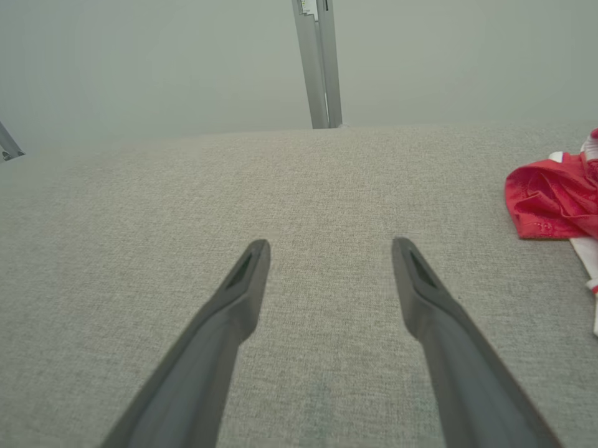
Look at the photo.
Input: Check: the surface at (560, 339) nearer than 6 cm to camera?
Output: No.
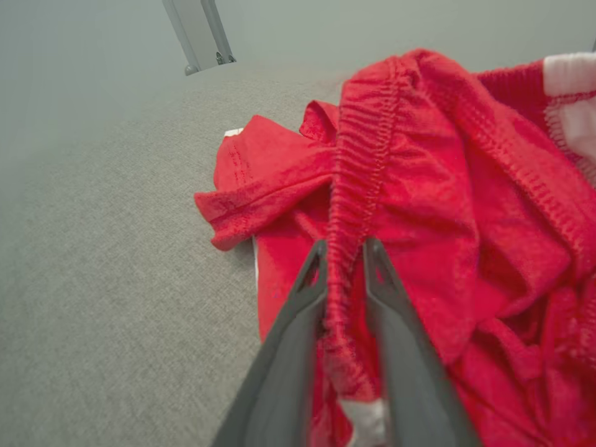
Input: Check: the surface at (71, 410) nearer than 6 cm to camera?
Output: No.
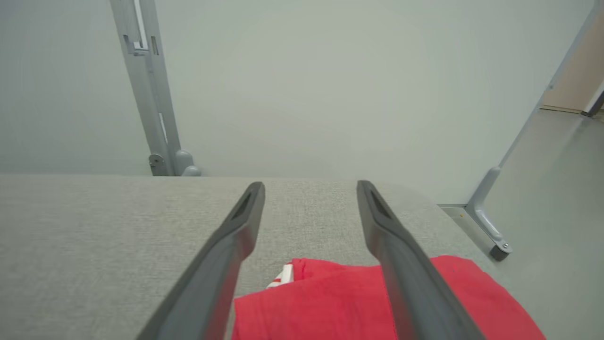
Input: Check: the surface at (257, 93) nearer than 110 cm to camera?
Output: Yes.
